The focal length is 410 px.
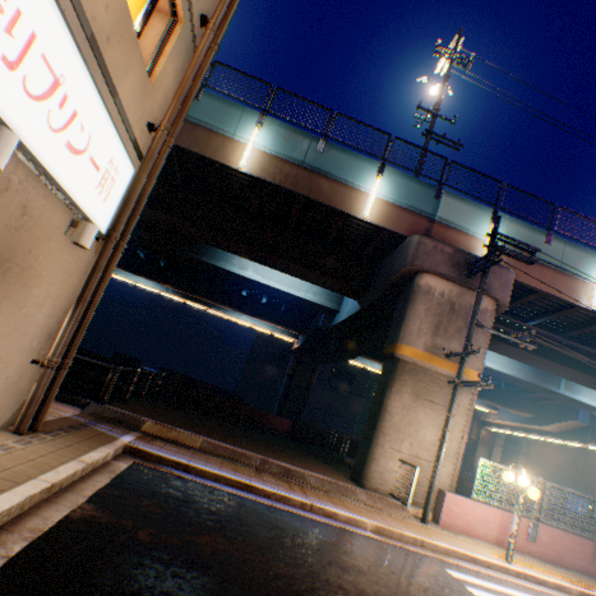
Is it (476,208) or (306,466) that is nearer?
(306,466)

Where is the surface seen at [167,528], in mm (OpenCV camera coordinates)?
(-1832, 3270, 5721)

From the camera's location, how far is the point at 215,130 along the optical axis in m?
15.5

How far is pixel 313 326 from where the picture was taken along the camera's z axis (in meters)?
32.7

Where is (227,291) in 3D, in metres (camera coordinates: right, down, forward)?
(-5.87, -0.51, 34.61)

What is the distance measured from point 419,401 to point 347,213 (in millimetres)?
7363

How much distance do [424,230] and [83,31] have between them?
13.1 meters

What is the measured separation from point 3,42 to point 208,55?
6.43 m

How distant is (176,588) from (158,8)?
9842 millimetres

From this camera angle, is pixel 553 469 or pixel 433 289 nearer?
pixel 433 289

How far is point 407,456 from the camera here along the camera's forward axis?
13.4m

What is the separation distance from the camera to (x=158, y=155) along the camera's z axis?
899 cm

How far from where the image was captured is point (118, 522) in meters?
5.40

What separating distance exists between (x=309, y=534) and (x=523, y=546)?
329 inches

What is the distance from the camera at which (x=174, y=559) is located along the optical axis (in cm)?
489

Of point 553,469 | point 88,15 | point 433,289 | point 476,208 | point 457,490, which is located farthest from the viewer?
point 553,469

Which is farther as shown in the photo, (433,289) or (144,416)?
(433,289)

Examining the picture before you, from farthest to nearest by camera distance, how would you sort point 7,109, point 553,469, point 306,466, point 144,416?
point 553,469, point 306,466, point 144,416, point 7,109

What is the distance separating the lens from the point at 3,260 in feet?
18.3

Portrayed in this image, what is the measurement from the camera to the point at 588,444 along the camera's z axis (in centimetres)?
3158

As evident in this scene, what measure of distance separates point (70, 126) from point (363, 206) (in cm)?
1171

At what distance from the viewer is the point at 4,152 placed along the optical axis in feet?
14.2

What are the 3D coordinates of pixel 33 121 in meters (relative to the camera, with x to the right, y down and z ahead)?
(-3.07, -2.04, 4.87)
